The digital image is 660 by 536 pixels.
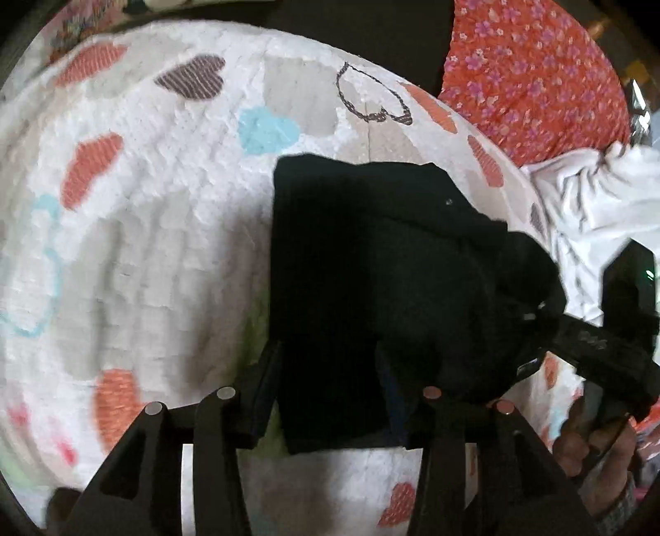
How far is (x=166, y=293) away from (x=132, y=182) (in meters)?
0.080

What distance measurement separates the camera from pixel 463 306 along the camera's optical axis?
0.564ft

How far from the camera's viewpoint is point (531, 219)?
334 mm

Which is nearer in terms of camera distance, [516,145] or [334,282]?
[334,282]

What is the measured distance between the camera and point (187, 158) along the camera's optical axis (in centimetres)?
14.0

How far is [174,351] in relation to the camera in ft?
0.362

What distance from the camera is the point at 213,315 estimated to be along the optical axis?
0.125 metres

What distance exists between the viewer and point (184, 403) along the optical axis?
10.4cm

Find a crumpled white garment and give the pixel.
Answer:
(585, 205)

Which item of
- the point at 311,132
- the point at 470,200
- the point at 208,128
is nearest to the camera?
the point at 208,128

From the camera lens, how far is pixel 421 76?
313 millimetres

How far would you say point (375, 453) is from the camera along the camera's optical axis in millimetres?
128

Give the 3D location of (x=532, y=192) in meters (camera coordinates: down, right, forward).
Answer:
(-0.177, 0.428, 0.381)

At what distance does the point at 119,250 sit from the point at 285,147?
5.40 inches

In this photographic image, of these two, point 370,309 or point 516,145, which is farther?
point 516,145

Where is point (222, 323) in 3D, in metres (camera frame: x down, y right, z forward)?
(0.025, -0.057, 0.125)

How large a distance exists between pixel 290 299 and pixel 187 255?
0.211 feet

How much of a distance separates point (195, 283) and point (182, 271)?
0.035 feet
